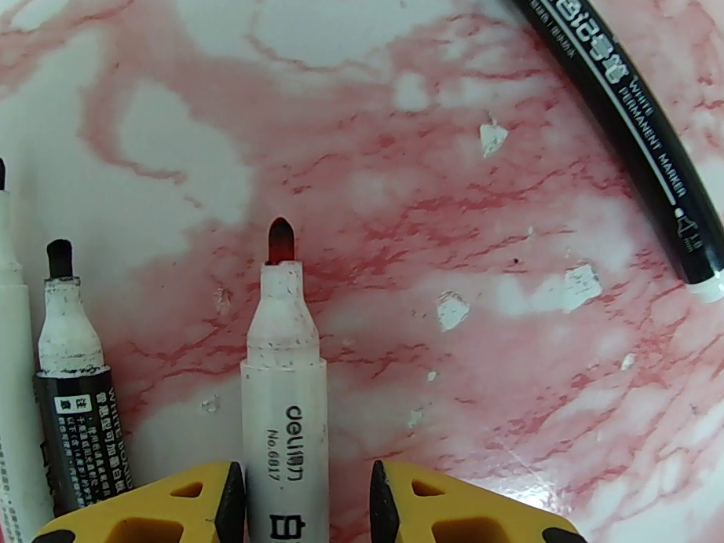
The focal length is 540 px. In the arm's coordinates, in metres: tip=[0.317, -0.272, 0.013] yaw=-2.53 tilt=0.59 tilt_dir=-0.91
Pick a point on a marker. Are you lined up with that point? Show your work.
Marker: pixel (286, 462)
Spot straight below the gripper: (276, 464)
Error right in the picture ≈ 0.002 m
Error up in the picture ≈ 0.002 m
Picture right, in the arm's axes = (cos(yaw), sin(yaw)) = (cos(-2.53), sin(-2.53)) = (-0.819, -0.574)
Picture up, in the arm's axes = (-sin(yaw), cos(yaw)) = (0.574, -0.819)
Move = error right × picture right + error up × picture up = 0.002 × (-0.819, -0.574) + 0.002 × (0.574, -0.819) = (0.000, -0.003) m
Target = tip + move = (0.317, -0.272) + (0.000, -0.003) = (0.317, -0.275) m
Distance to move = √(0.000² + (-0.003)²) = 0.003 m
Lined up (within 0.02 m)? 0.003 < 0.02, so yes
